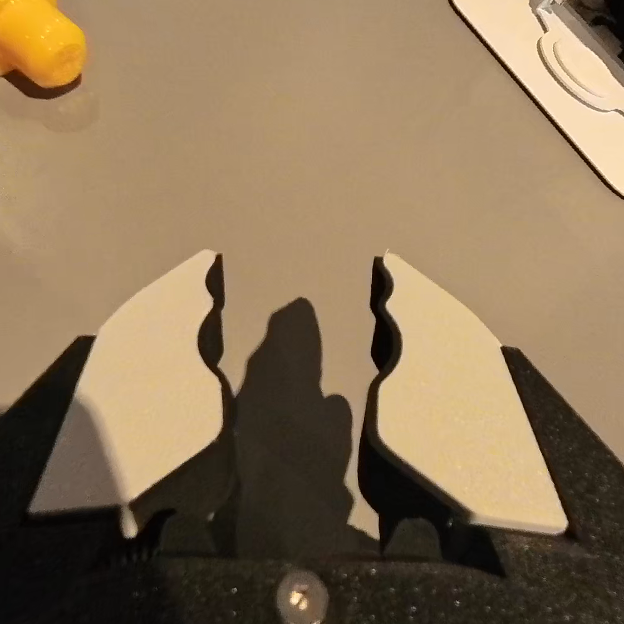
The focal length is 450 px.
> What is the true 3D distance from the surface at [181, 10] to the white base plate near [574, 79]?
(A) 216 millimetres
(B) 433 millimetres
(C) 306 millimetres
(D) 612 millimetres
C
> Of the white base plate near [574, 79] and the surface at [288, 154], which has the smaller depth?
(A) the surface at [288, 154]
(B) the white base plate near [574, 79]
A
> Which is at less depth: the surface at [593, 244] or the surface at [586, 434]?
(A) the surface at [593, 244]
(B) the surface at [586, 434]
B
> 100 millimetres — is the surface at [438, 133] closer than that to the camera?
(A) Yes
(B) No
B
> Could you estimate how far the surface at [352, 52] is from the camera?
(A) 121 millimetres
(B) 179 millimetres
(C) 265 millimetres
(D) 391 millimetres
C
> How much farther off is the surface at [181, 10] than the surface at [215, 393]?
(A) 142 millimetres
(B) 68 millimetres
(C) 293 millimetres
A
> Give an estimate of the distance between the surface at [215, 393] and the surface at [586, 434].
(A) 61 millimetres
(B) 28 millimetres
A
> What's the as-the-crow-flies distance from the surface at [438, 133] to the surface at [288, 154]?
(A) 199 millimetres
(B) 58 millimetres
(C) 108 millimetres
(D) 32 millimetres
C
